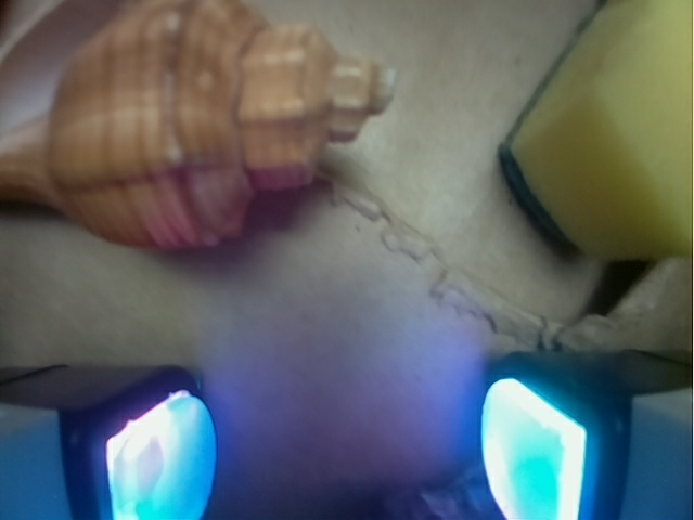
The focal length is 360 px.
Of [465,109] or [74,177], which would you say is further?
[465,109]

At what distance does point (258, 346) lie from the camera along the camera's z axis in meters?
0.061

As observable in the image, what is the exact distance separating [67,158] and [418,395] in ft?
0.203

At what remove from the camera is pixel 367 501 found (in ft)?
0.209

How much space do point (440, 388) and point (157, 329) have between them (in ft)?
0.166

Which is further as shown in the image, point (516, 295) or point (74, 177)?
point (516, 295)

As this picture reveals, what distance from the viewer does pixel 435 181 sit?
0.063 metres

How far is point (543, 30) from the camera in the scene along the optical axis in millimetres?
65

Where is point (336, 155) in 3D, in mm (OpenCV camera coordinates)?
(1, -19, 61)

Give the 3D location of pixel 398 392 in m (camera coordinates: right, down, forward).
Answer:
(0.012, 0.023, 0.064)

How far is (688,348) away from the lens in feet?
0.221

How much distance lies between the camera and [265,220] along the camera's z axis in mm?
60

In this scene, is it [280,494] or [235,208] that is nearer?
[235,208]

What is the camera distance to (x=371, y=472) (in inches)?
2.51

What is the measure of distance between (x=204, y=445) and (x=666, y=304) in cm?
9.3

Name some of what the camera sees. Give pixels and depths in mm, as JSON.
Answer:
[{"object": "tan spiral seashell", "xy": [184, 131], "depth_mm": 31}, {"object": "yellow sponge", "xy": [618, 131], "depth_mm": 40}]

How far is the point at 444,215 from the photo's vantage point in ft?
0.208

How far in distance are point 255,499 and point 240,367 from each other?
0.080 ft
